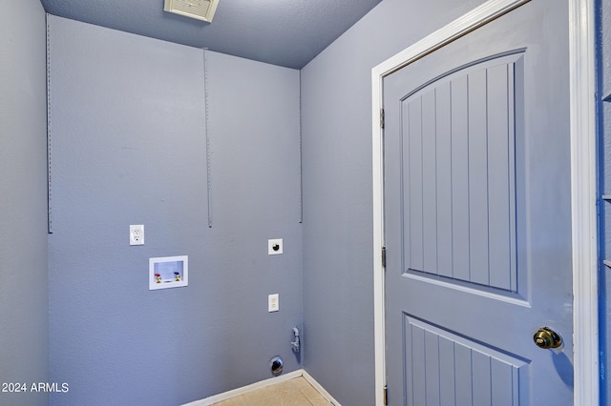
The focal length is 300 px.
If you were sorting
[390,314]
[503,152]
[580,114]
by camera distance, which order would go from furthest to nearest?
[390,314]
[503,152]
[580,114]

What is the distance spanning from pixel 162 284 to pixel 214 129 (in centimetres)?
111

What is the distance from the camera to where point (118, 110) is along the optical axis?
1890mm

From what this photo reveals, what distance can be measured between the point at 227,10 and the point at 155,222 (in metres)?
1.35

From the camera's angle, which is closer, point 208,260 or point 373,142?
point 373,142

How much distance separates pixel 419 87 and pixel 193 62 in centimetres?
153

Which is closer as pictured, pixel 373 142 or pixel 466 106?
pixel 466 106

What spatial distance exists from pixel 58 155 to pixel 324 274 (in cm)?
180

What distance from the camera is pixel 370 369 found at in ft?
5.70

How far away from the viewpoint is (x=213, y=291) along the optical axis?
213cm

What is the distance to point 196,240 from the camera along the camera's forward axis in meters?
2.08

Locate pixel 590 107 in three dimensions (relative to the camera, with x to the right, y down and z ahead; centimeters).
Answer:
(83, -28, 88)

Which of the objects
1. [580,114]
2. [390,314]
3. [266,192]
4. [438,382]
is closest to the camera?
[580,114]

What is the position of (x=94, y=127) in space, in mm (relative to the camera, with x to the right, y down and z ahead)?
(-1275, -460, 1833)

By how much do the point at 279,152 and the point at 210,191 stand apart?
2.00ft

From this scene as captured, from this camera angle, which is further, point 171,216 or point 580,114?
point 171,216

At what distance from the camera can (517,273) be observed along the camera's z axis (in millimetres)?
1064

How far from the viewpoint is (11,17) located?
4.01 ft

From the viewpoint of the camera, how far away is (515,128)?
1068 millimetres

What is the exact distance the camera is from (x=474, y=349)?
3.95ft

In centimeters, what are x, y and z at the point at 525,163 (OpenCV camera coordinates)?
(76, -14, 104)

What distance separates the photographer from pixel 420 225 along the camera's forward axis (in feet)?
4.70

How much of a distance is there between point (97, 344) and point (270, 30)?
7.21 ft
